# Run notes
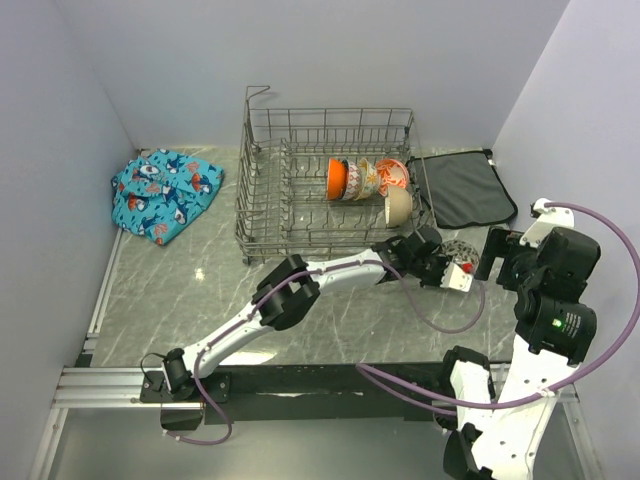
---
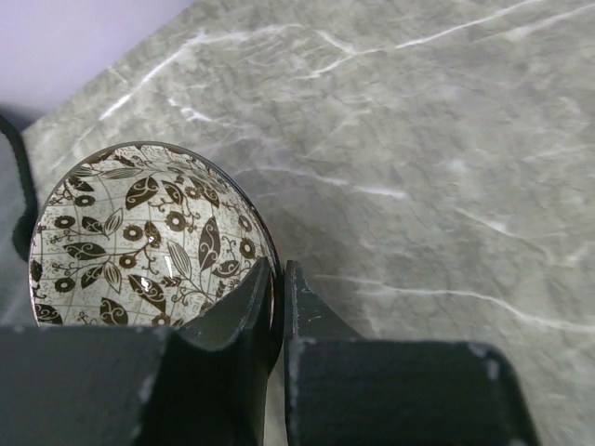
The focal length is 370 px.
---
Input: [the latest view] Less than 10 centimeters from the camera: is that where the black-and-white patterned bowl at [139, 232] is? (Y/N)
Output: N
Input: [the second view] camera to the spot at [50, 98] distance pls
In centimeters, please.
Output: About 31.0 centimeters from the camera.
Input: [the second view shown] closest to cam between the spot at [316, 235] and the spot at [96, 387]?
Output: It's the spot at [96, 387].
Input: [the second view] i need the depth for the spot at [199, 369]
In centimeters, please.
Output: Estimated at 3.6 centimeters.
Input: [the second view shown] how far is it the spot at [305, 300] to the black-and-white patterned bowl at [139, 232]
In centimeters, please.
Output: Roughly 11.5 centimeters in a straight line.
